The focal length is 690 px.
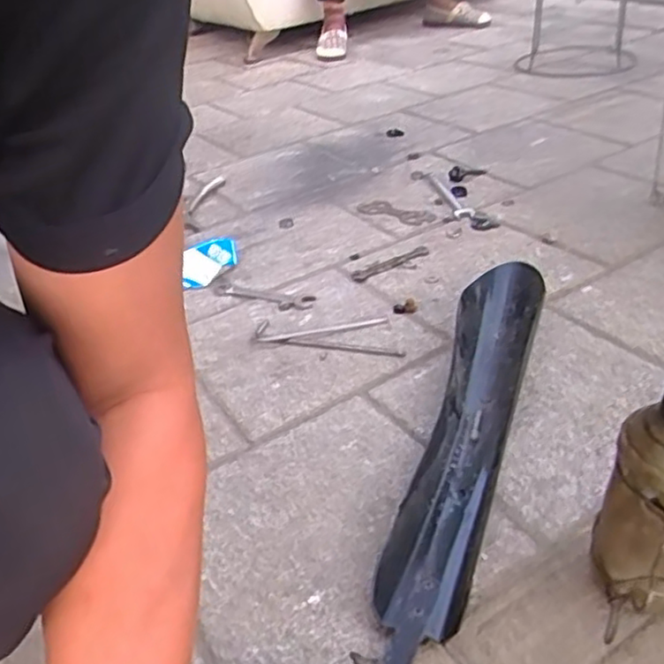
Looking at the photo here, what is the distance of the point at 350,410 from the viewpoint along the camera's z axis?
675 millimetres

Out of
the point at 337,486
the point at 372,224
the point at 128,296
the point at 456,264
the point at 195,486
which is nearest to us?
the point at 128,296

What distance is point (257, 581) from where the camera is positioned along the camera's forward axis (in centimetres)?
52.1

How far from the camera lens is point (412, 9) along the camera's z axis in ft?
6.997

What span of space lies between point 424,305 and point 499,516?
12.76 inches

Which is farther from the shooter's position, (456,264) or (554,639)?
(456,264)

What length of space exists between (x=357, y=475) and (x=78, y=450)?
1.147 ft

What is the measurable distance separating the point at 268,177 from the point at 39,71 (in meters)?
0.999

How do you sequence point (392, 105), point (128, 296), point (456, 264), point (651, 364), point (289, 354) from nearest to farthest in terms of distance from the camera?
point (128, 296) → point (651, 364) → point (289, 354) → point (456, 264) → point (392, 105)

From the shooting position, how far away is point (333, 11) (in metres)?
1.929

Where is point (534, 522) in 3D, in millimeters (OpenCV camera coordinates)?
(158, 148, 534)

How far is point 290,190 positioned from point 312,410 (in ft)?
1.926

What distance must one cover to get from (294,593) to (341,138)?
101.8 centimetres

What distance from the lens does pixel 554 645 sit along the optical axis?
1.466 ft

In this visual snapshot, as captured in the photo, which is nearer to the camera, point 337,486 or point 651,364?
point 337,486

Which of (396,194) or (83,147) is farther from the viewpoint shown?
(396,194)

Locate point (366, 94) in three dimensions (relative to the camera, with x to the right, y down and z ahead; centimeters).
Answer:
(8.0, -54.7, 158.2)

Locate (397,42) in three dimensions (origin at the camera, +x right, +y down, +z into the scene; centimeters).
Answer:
(18.2, -80.0, 189.6)

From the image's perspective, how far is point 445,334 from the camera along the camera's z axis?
758 mm

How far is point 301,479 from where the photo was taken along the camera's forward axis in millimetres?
599

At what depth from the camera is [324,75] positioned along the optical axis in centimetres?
177.3

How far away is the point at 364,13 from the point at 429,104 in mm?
859

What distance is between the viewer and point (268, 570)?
1.728 feet
